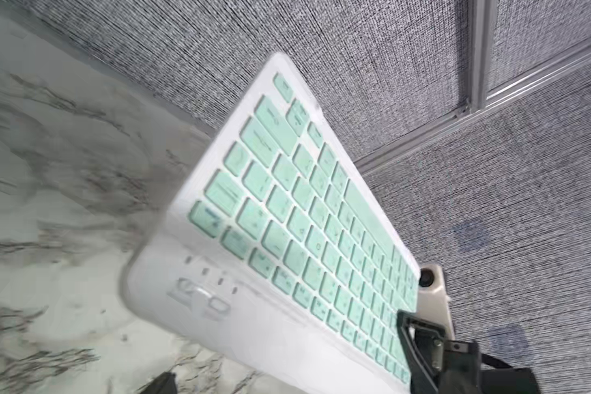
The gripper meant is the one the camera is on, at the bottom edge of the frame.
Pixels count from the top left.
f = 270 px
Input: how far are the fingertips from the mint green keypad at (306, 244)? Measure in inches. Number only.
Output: 3.0
